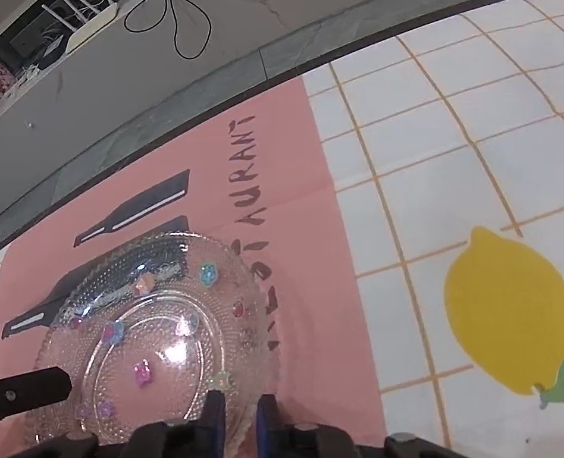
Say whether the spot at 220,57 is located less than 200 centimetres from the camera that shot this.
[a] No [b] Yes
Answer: b
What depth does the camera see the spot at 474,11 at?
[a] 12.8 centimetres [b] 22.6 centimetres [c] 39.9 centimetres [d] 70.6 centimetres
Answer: b
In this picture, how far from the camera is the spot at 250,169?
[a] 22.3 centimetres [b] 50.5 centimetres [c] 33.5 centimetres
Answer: a
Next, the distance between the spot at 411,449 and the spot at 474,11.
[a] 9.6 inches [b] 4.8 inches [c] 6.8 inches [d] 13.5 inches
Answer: a
